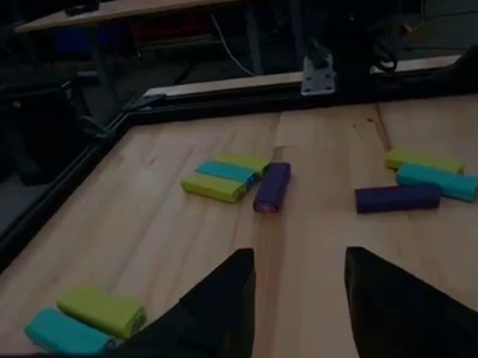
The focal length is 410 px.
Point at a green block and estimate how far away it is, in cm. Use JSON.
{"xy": [110, 312], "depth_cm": 31.5}
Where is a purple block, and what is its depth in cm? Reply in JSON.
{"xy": [268, 201], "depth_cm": 41.2}
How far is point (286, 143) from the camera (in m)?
0.540
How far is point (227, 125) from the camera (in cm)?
61.7
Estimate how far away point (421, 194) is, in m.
0.382
